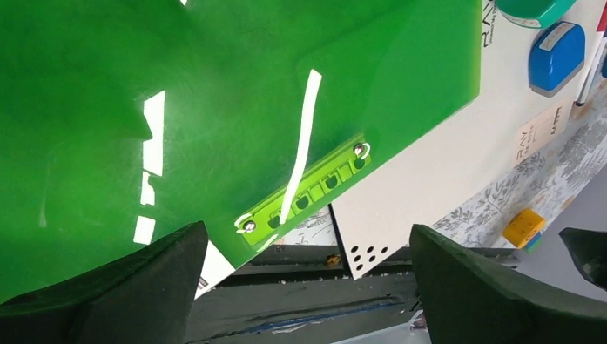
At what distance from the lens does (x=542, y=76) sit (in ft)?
1.04

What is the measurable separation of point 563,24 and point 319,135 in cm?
23.6

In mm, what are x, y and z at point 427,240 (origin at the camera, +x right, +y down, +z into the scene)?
(42, 23, 126)

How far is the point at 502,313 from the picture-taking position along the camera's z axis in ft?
0.25

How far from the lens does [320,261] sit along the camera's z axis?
350 mm

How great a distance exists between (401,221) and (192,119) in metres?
0.23

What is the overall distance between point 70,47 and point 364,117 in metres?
0.16

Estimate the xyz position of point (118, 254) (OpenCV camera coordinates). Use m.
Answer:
(-0.098, 0.044, 0.198)

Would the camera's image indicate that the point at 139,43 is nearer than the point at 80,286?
No

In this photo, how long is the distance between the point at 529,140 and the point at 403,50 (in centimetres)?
25.0

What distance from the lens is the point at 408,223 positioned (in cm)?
35.5

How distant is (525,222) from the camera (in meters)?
0.59

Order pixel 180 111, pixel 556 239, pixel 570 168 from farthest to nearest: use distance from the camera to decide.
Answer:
pixel 556 239
pixel 570 168
pixel 180 111

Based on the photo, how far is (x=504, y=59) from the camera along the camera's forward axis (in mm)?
299

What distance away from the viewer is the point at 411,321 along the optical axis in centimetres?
60.8

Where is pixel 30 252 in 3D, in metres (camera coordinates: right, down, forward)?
(-0.126, 0.037, 0.174)

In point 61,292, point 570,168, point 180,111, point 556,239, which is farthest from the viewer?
point 556,239

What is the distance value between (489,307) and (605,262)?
473 mm

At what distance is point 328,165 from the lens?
0.794 feet

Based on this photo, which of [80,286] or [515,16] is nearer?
[80,286]

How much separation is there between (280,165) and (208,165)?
0.144ft

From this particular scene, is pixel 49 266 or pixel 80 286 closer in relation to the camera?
pixel 80 286

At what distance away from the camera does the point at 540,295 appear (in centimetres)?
7.5
